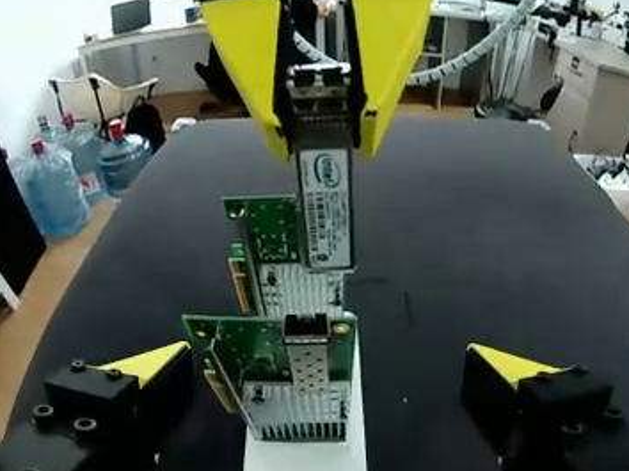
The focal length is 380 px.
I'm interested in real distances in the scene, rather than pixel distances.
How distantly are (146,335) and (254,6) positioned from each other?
28.3 centimetres

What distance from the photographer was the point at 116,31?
2057 mm

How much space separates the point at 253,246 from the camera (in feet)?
0.687

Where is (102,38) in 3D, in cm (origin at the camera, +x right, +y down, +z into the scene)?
(-151.0, -135.1, 204.6)

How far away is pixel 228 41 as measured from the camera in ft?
0.360

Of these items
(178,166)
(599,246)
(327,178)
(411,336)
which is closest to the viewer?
(327,178)

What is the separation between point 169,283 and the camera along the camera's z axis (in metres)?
0.345

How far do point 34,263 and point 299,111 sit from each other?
185.9 centimetres

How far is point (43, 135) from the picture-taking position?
1.601 meters

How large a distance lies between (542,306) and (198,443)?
0.316 meters

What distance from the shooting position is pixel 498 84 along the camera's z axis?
2.221 m

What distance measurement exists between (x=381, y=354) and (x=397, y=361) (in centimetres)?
1.4

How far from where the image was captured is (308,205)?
0.115 m

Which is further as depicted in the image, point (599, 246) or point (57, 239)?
point (57, 239)

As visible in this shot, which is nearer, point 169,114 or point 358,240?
point 358,240

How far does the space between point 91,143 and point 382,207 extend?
173.8 centimetres

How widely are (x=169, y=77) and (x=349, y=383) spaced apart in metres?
3.326

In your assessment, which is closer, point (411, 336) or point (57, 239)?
point (411, 336)

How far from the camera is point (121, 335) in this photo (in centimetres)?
29.7

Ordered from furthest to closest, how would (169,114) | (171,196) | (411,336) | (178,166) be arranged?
(169,114)
(178,166)
(171,196)
(411,336)

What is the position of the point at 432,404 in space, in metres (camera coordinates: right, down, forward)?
(0.085, 0.125, 0.245)

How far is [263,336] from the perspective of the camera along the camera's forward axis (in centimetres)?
13.9

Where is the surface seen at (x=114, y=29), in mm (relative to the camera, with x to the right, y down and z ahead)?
(-1415, -1407, 2045)
